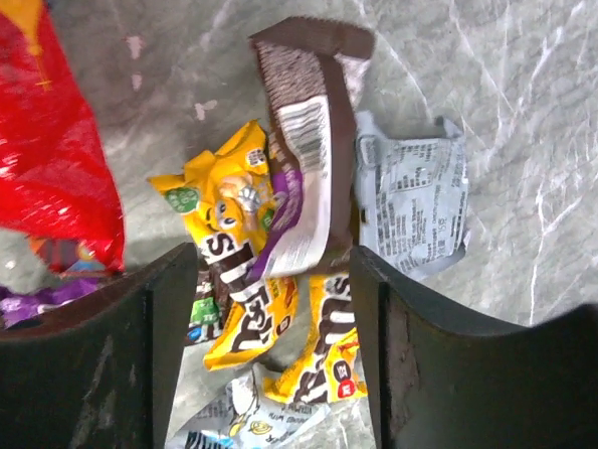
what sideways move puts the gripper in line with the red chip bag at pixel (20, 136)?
left 7.2 centimeters
